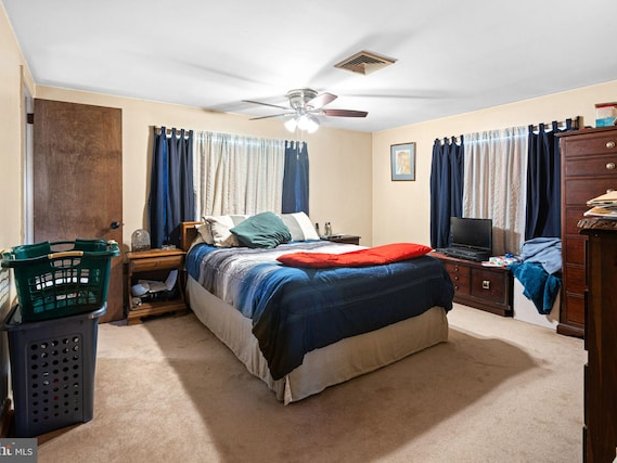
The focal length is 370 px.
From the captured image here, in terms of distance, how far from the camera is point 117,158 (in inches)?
147

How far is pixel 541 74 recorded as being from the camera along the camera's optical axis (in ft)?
10.8

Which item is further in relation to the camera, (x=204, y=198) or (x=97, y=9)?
(x=204, y=198)

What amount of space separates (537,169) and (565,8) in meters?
2.18

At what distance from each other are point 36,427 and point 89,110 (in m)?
2.83

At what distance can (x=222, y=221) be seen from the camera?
412 centimetres

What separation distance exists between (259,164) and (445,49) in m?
2.76

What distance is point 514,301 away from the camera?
387 centimetres

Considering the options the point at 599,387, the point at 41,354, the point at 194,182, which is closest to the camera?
the point at 599,387

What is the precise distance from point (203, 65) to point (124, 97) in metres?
1.46

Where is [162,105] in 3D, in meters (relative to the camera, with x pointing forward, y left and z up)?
(4.21, 1.68, 1.45)

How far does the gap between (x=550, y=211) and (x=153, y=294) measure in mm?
4390

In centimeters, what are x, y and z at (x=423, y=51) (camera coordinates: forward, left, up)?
(276, -87, 136)

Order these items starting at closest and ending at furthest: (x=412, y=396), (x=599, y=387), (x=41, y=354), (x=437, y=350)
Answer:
(x=599, y=387), (x=41, y=354), (x=412, y=396), (x=437, y=350)

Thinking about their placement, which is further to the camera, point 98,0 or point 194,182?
point 194,182

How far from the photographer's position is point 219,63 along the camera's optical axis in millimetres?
3007

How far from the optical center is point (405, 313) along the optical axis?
2.80 metres

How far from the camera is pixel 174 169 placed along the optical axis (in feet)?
13.8

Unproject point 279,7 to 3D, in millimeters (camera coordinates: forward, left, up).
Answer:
(2155, 172, 1323)

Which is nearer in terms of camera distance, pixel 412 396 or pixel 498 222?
pixel 412 396

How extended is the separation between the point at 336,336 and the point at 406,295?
0.71 metres

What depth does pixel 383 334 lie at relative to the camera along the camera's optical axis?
274 centimetres

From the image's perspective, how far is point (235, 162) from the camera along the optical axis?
4666 mm
